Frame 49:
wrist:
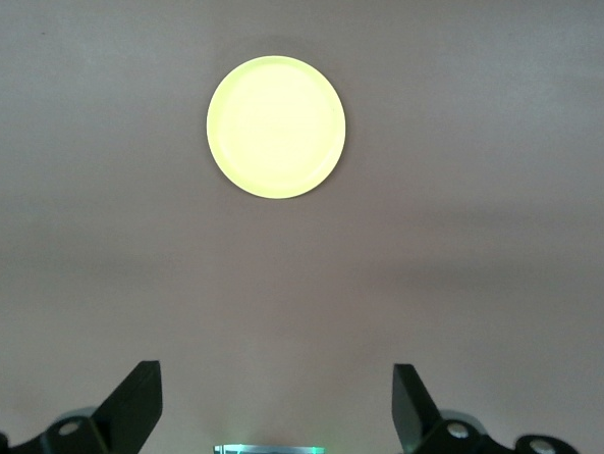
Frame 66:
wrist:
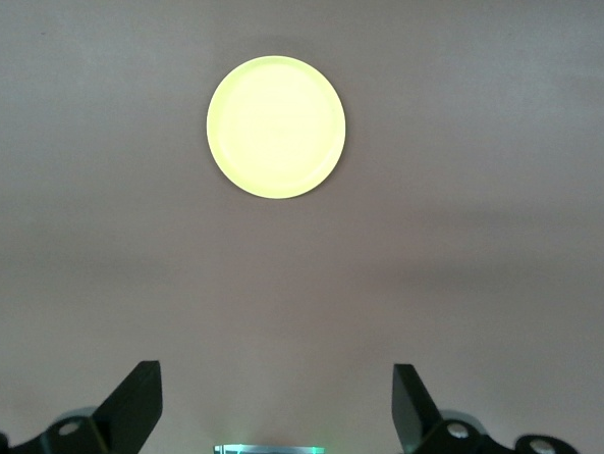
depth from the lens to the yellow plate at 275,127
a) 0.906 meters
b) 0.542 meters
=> b
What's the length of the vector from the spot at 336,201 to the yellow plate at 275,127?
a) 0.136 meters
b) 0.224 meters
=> a
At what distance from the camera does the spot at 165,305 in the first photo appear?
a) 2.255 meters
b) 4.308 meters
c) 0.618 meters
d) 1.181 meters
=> c
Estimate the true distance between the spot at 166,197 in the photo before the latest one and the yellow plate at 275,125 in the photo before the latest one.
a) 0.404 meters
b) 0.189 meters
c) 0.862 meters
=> b
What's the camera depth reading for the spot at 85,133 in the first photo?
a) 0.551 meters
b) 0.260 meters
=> a
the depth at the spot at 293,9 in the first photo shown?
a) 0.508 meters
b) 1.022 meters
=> a
